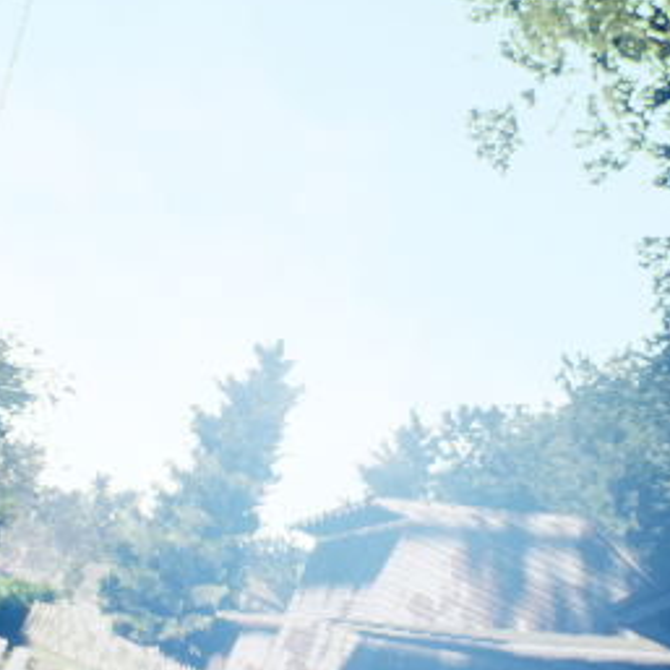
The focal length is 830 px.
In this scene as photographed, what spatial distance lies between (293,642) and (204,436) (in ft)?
118

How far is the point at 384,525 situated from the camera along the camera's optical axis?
25332mm

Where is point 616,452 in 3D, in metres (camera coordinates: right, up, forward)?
(13.45, -5.80, 40.32)

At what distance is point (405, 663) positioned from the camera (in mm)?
18800

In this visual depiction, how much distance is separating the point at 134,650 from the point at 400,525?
15739mm

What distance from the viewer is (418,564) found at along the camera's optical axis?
2323cm

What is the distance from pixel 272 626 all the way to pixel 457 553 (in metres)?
23.4

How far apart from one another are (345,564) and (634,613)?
20.7 metres

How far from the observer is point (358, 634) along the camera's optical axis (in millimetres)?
22726

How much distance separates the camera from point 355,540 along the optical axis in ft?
90.1

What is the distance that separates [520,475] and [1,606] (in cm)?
2379

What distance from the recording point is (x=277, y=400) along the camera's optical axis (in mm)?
66228

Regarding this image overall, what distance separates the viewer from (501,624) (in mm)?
23402

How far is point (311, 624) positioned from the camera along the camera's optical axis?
90.6 feet

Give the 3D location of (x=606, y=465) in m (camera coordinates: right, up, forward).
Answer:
(12.61, -6.26, 39.20)

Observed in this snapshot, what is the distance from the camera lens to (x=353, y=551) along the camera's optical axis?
89.1 ft

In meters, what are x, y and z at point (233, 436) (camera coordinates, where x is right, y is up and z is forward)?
(-6.50, -6.62, 52.21)
